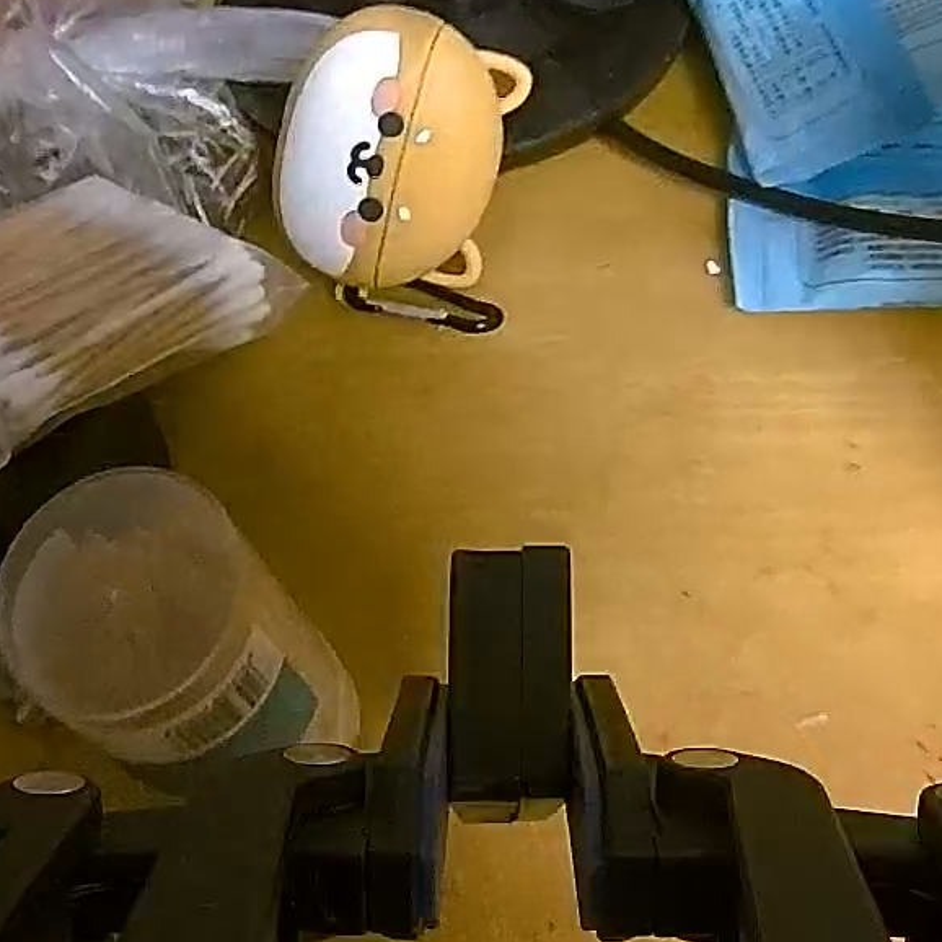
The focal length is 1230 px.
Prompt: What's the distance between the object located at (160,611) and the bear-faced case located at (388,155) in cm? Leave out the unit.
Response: 12.6

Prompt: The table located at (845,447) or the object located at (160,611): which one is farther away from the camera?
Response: table

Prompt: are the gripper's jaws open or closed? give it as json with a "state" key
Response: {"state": "closed"}

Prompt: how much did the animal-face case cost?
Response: i can't tell its price from the photo.

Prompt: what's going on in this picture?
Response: a black gripper reaches over a wooden surface with a cute animal-face case, a bag of cotton swabs, a cloudy plastic container and some blue packets around it.

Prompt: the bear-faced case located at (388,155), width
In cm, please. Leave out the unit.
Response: 5.3

